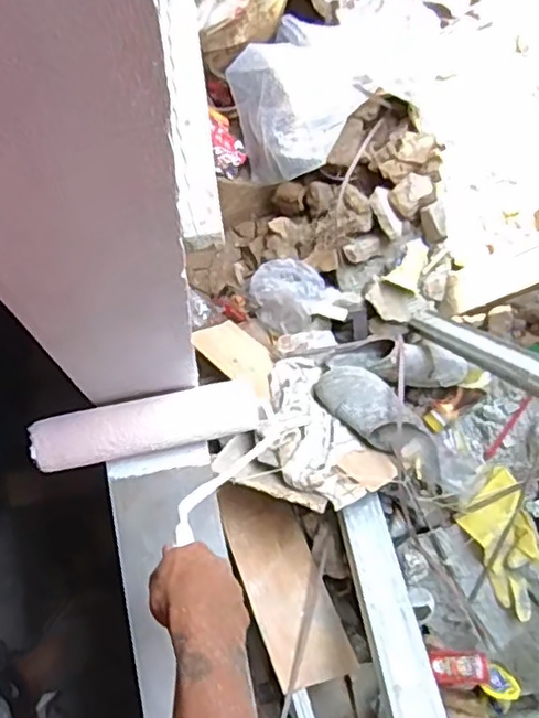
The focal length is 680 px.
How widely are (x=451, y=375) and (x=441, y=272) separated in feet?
0.799

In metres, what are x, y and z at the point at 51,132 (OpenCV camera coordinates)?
(-0.085, -0.086, 0.262)

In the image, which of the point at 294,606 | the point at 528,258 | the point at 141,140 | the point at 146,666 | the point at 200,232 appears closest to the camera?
the point at 141,140

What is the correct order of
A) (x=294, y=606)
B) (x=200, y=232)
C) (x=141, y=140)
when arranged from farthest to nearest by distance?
(x=294, y=606)
(x=200, y=232)
(x=141, y=140)

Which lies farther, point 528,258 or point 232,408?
point 528,258

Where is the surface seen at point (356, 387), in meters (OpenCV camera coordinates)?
(0.158, 0.060, 1.333)

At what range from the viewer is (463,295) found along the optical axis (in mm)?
1461

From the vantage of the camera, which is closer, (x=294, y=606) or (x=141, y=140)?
(x=141, y=140)

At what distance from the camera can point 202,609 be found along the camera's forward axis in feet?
1.501

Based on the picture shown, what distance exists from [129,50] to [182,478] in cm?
56.7

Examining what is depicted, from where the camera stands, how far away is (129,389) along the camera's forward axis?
705 millimetres

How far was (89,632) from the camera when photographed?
1198 millimetres

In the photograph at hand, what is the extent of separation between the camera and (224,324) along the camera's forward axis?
4.838 feet

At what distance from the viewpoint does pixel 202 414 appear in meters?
0.711

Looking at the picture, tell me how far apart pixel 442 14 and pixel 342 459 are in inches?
36.90

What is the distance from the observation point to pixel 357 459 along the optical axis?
1.283 meters

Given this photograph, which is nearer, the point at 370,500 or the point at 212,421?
the point at 212,421

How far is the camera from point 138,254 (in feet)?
1.259

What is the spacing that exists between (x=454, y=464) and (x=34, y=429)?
2.927 ft

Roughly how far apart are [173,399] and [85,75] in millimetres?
505

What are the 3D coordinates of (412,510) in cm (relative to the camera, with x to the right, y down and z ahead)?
(27.1, 29.9, 135.0)

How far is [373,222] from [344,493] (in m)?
0.595

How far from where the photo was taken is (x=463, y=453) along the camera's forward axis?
53.37 inches
